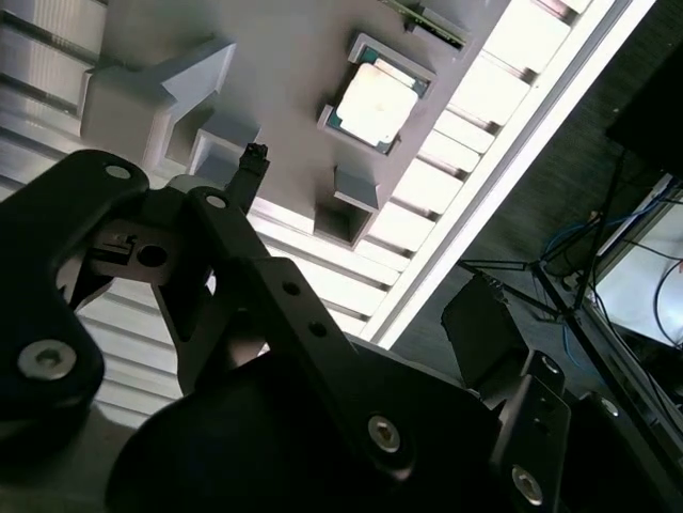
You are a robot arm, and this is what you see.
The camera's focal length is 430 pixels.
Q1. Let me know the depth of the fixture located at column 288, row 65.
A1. 274mm

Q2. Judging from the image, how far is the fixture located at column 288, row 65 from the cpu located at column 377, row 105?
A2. 63mm

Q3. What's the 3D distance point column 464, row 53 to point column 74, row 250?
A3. 242mm

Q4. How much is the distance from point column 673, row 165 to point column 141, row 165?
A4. 1154mm

